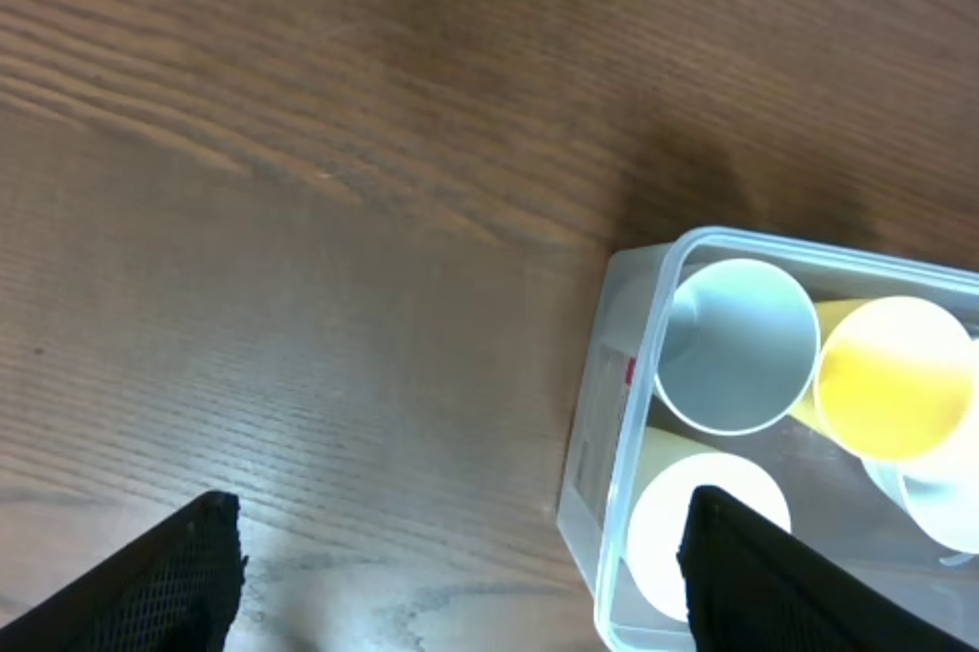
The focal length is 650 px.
What is the separation between the fingertips and the white cup located at (x=745, y=340) (centimetres)? Just the number.
27.0

